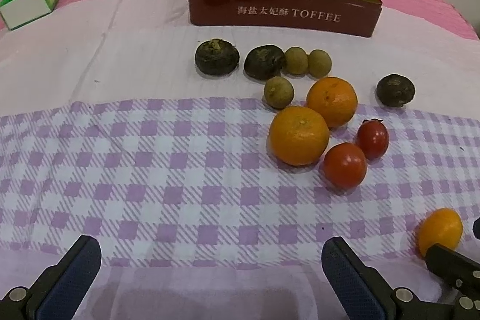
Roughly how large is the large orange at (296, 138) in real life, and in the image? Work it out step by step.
Real size ≈ 4.0 cm
Endpoints: (285, 162), (311, 109)
Apparent size = sqrt((311 - 285)^2 + (162 - 109)^2) = 59 px
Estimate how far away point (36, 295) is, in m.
0.06
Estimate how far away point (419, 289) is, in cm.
12.9
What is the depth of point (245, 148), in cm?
19.1
